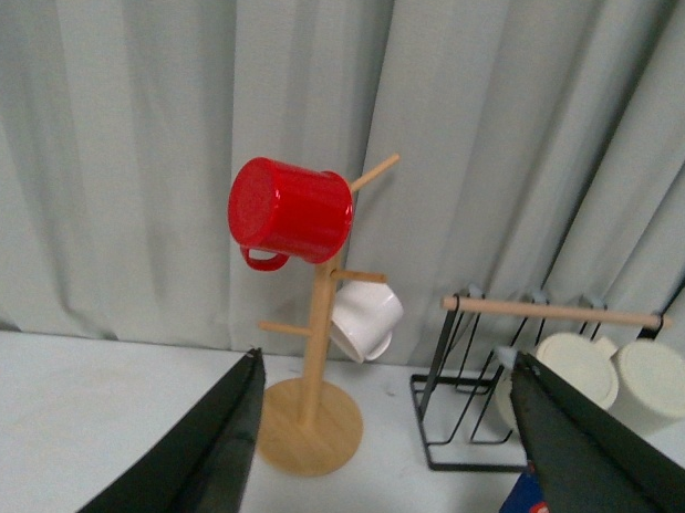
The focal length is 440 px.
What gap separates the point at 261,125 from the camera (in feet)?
1.285

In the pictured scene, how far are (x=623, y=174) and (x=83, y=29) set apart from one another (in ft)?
1.622

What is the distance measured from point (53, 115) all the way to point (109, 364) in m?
0.289

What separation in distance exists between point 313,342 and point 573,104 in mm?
318

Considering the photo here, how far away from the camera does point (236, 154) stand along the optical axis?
406mm

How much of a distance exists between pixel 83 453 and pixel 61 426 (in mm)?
46

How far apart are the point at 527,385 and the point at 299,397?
1.300 feet

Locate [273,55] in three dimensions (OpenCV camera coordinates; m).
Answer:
(-0.056, -0.163, 0.358)

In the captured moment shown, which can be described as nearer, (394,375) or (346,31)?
(346,31)

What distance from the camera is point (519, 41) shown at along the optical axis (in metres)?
0.372

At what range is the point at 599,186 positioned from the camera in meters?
0.444

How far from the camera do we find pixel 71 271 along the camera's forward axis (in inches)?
19.25

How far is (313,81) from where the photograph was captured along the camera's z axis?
0.373 meters

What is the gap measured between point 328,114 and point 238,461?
0.349 metres

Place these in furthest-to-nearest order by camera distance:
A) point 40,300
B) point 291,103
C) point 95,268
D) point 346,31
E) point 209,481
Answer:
point 40,300 > point 95,268 > point 291,103 > point 346,31 > point 209,481

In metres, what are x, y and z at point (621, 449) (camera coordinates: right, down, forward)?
(0.044, 0.031, 0.070)

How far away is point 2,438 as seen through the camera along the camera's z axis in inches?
16.93

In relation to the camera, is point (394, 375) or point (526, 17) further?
point (394, 375)

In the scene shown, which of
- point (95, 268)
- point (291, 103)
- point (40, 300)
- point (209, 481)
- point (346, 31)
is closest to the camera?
point (209, 481)

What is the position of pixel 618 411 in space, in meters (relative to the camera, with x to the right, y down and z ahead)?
(0.254, 0.144, 0.404)

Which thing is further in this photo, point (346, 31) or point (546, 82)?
point (546, 82)

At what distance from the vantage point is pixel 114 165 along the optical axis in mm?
403

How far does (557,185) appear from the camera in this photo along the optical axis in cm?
43.8
